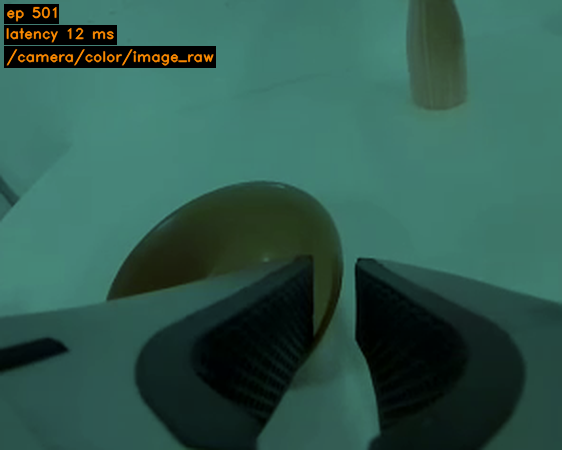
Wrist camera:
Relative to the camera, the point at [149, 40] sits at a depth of 36.8 centimetres.
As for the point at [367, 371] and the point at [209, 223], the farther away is the point at [209, 223].
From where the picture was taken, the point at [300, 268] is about 11.0 centimetres away.
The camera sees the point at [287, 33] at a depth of 33.6 centimetres.
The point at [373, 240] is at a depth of 17.9 centimetres.
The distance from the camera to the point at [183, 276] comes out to 17.1 centimetres.
